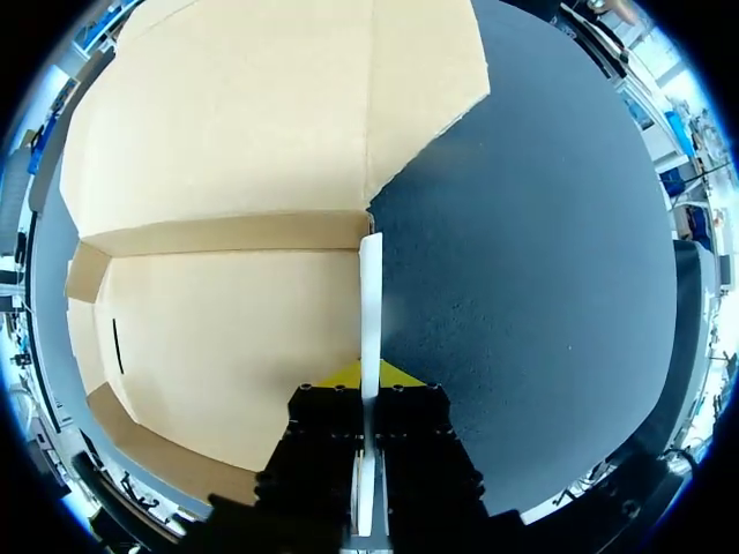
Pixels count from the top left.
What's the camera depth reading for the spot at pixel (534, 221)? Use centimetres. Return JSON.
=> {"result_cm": 11.7}
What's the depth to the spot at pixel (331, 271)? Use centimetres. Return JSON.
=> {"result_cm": 10.4}
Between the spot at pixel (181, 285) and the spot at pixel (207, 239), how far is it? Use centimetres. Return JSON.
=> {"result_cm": 3.0}
